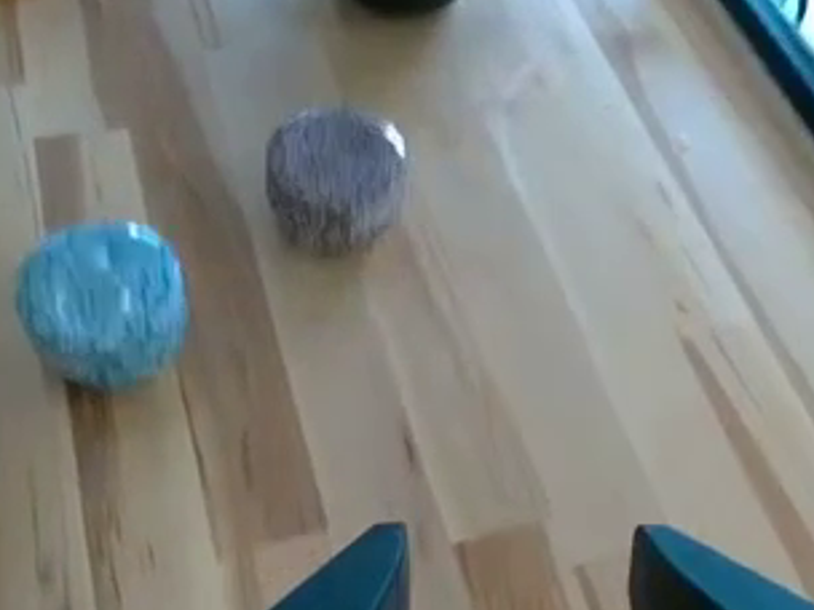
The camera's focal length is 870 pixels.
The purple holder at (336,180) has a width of 6.1 cm.
